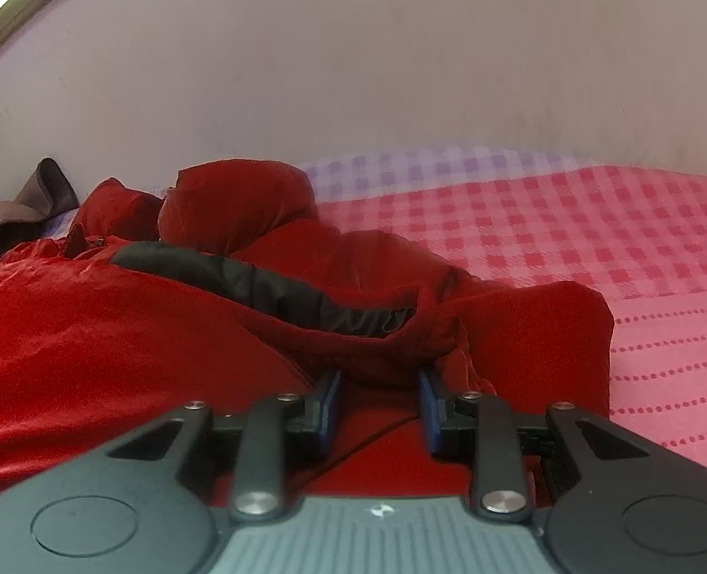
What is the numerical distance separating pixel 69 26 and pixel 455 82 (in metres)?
0.500

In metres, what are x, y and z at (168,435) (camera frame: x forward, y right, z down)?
(0.078, -0.039, 0.031)

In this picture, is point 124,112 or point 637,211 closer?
point 637,211

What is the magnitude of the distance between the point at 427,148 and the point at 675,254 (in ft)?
0.773

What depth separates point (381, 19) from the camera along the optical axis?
0.312 meters

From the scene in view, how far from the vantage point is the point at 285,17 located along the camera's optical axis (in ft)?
1.082

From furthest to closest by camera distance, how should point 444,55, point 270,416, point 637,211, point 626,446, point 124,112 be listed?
1. point 124,112
2. point 444,55
3. point 637,211
4. point 270,416
5. point 626,446

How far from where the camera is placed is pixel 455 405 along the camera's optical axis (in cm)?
9.9

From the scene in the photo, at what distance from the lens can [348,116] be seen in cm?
37.6

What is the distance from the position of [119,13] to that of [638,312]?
0.573 m

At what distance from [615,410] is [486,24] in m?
0.307

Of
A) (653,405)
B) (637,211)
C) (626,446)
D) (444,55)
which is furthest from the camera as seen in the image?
(444,55)

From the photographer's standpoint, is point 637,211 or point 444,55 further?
point 444,55

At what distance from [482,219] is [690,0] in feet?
0.942

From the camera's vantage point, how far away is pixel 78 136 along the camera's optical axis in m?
0.485

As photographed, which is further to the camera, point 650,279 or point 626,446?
point 650,279

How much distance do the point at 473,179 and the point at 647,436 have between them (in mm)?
261

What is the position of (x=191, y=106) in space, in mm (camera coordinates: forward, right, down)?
(414, -184, -199)

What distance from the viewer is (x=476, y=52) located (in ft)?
1.007

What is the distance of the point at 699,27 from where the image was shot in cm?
21.5

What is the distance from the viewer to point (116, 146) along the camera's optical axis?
0.476 meters

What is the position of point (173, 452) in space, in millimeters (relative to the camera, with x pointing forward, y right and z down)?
(69, -34, 30)

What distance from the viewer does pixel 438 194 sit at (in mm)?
342
